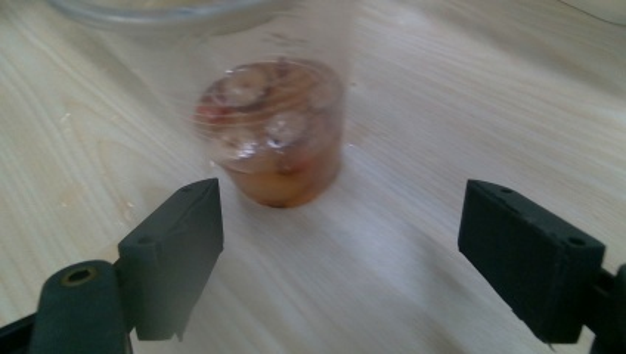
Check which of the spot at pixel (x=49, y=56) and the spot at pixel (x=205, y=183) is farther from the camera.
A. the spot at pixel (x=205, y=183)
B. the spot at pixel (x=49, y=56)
B
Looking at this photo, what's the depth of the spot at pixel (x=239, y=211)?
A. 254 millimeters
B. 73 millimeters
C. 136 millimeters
C
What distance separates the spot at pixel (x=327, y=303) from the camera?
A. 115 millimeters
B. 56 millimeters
A
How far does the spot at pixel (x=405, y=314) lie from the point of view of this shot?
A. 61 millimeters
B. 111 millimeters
B
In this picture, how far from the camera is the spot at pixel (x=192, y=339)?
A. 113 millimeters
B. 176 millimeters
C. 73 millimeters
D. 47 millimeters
A
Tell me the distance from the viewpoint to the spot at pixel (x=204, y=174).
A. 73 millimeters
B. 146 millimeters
B
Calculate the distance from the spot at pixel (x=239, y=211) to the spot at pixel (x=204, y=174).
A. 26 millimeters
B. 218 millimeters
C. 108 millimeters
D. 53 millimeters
A
